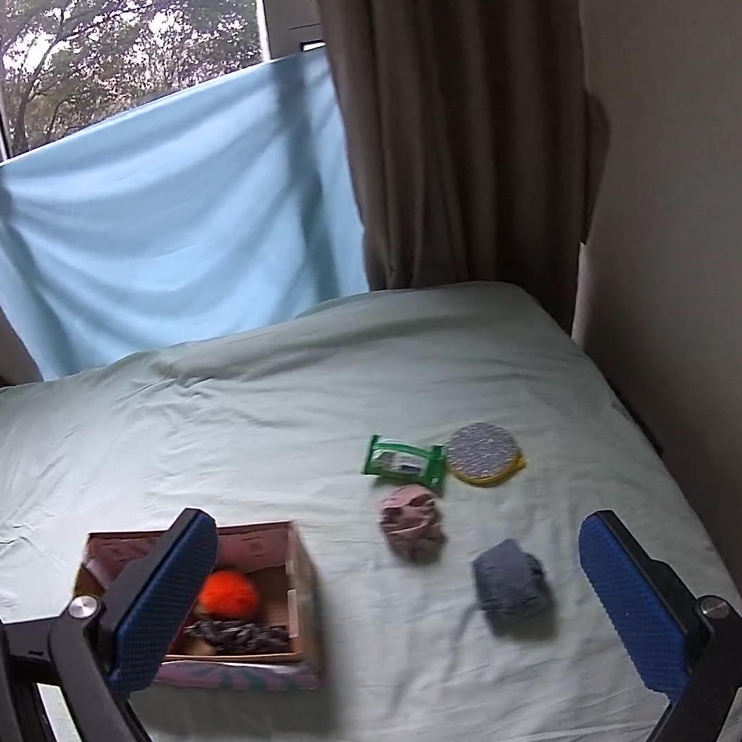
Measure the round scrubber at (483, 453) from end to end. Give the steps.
Physical size ≈ 10.6 cm
Edge pixels: (451, 470), (514, 438)
Apparent size = √((514 - 451)² + (470 - 438)²) = 71 px
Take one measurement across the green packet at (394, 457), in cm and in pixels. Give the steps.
Physical size ≈ 11.3 cm
Edge pixels: (368, 451), (444, 469)
Apparent size = √((444 - 368)² + (469 - 451)²) = 78 px
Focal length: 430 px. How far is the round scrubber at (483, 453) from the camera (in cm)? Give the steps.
Distance = focal length · physical size / apparent size = 430 · 10.6 / 71 = 64.2 cm
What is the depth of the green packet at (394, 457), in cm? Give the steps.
Distance = focal length · physical size / apparent size = 430 · 11.3 / 78 = 62.3 cm
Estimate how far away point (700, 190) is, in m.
0.52
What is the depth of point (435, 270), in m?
0.97
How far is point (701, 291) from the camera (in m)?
0.59
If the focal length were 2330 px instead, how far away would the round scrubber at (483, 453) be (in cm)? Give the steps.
Distance = focal length · physical size / apparent size = 2330 · 10.6 / 71 = 347.9 cm
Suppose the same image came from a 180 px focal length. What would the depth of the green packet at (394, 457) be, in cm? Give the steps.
Distance = focal length · physical size / apparent size = 180 · 11.3 / 78 = 26.1 cm
